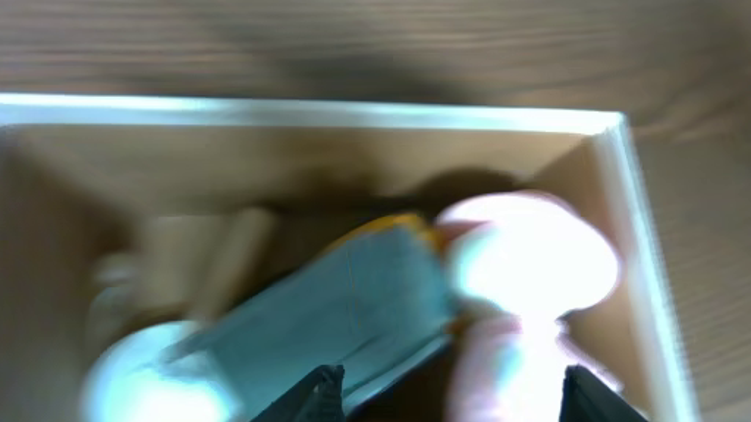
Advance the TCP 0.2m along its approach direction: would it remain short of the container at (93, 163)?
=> No.
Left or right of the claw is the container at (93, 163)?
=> Left.
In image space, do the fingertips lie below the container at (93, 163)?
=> Yes.
